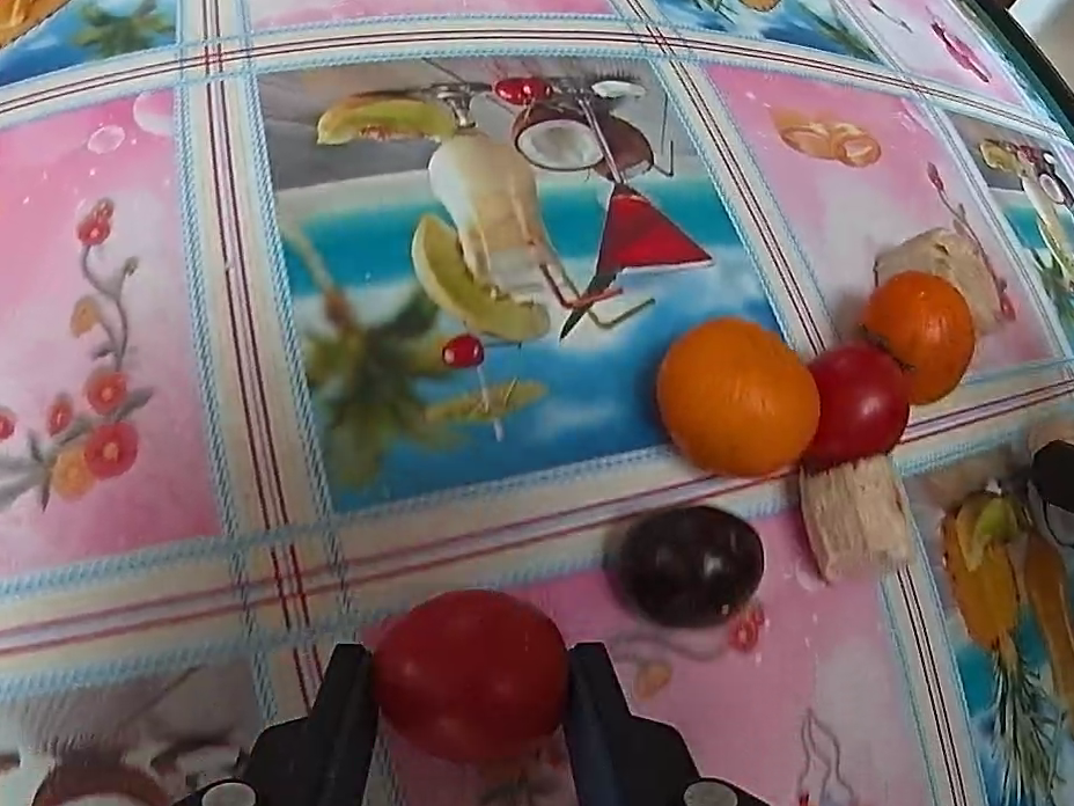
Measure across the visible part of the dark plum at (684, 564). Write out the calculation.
Actual size ≈ 2.4 cm
Endpoints: (684, 505), (684, 629)
Size in pixels = 629 - 505 = 124 px
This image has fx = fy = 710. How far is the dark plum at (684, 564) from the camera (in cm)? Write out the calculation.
Distance from the camera = focal length × actual size / size in pixels = 710 × 2.4 / 124 = 13.7 cm
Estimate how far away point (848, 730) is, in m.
0.14
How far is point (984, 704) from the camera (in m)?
0.15
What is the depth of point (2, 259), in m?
0.14
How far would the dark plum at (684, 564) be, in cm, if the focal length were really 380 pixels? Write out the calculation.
Distance from the camera = focal length × actual size / size in pixels = 380 × 2.4 / 124 = 7.4 cm
